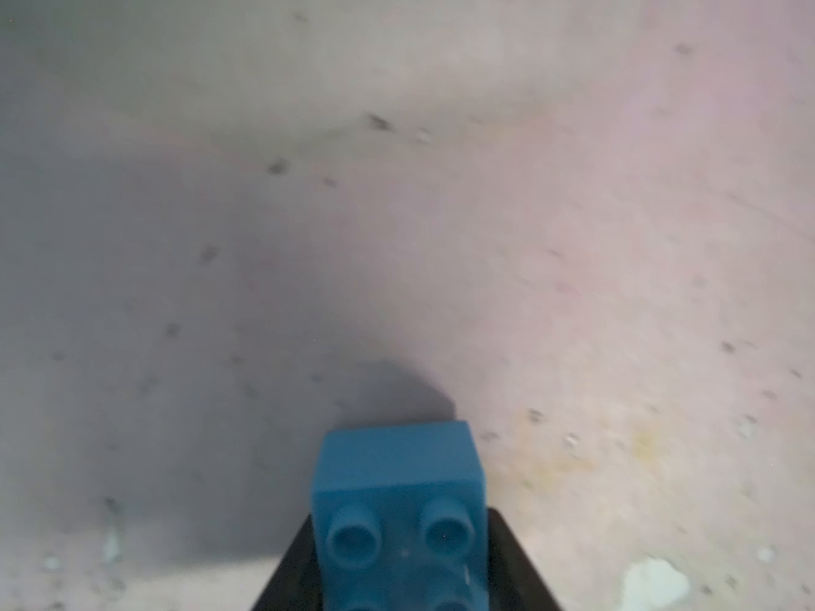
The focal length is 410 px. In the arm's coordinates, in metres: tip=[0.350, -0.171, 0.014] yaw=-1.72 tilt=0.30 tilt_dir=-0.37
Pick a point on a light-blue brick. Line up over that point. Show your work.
Light-blue brick: at (401, 492)
Going straight down, the gripper lands at: (403, 514)
Offset right in the image ≈ -0.002 m
Offset up in the image ≈ 0.019 m
Image right, in the arm's axes = (cos(yaw), sin(yaw)) = (cos(-1.72), sin(-1.72)) = (-0.149, -0.989)
Image up, in the arm's axes = (-sin(yaw), cos(yaw)) = (0.989, -0.149)
Move = offset right * image right + offset up * image up = -0.002 * (-0.149, -0.989) + 0.019 * (0.989, -0.149) = (0.019, -0.001) m
New position = tip + move = (0.350, -0.171) + (0.019, -0.001) = (0.369, -0.172) m
Length of the move = sqrt(0.019^2 + (-0.001)^2) = 0.019 m
Lined up already (within 0.02 m)? 0.019 < 0.02, so yes
